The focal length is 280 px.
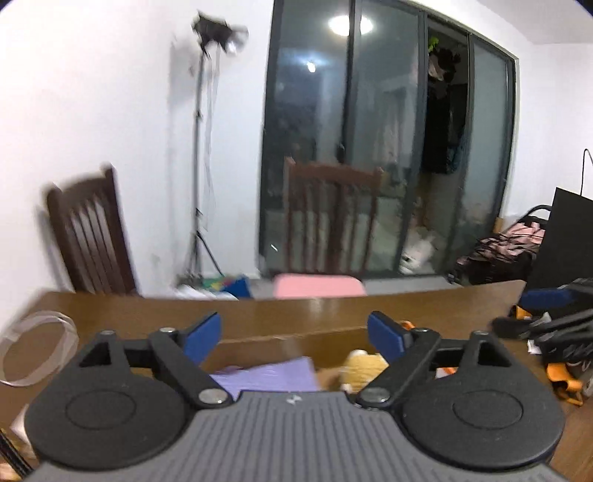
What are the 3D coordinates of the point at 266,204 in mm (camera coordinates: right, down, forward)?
(-201, -304, 1922)

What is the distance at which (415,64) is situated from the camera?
5.378 feet

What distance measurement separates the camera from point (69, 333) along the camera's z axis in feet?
1.170

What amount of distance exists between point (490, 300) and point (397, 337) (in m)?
0.664

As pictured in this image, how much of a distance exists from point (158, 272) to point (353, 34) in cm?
203.1

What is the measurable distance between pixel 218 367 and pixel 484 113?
2674 mm

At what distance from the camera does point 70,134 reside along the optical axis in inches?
20.95

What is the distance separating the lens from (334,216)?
123.6 cm

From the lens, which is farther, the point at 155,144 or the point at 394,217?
the point at 394,217

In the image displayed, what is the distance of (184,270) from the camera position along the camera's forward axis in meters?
1.847

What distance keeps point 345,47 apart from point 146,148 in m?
1.482

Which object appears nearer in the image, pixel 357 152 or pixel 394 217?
pixel 357 152

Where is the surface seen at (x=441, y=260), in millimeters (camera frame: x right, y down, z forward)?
(1391, 118, 2366)

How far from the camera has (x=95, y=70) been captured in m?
0.567

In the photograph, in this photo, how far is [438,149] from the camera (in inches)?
81.09

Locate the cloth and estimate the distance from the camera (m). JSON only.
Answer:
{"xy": [271, 375], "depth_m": 0.329}

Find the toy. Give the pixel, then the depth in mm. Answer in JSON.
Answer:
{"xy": [365, 367], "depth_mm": 324}

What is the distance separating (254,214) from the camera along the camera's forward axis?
1.821 m

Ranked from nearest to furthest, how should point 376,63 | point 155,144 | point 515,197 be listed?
point 155,144 < point 376,63 < point 515,197
